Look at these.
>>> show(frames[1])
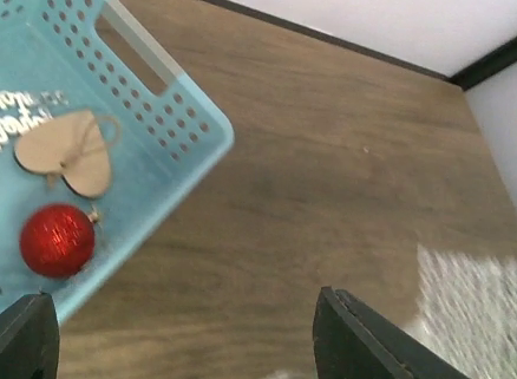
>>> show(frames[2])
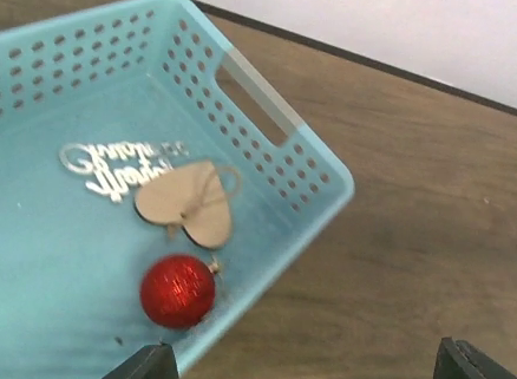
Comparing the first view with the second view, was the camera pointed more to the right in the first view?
Yes.

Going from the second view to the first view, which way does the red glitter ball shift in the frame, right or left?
Left.

